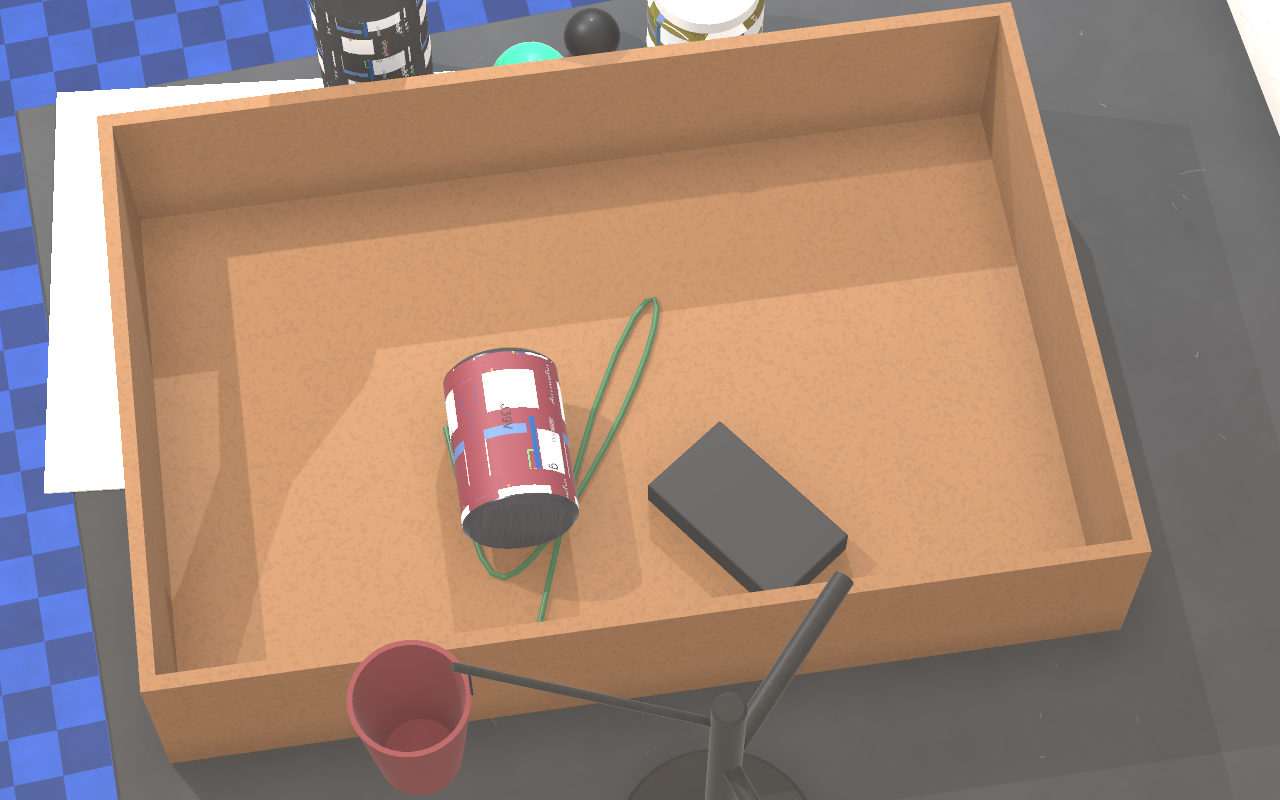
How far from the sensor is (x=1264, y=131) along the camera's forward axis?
76.98 inches

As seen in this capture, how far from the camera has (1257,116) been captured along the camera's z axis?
6.433 ft

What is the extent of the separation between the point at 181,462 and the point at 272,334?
0.356ft

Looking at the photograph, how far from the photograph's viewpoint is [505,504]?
1.74 meters

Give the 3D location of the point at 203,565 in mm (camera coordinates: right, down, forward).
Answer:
(-278, 105, 1798)

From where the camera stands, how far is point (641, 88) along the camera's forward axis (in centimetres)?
186.5

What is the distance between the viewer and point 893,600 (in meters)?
1.68

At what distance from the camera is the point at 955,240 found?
6.264 feet

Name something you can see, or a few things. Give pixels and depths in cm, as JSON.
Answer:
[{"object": "can", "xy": [510, 448], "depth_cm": 175.3}, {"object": "box", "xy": [746, 514], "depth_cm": 179.0}]

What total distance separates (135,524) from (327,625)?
15.7cm

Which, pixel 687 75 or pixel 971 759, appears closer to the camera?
pixel 971 759

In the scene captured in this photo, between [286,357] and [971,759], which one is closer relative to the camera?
[971,759]

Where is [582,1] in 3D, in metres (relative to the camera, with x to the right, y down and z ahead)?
(-0.062, -0.429, 3.039)

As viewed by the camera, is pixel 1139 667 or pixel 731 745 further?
pixel 1139 667

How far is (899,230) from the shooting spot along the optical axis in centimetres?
191.3

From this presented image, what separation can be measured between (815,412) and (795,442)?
0.085 ft

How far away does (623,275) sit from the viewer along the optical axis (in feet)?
6.22

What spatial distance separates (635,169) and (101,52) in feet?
4.05
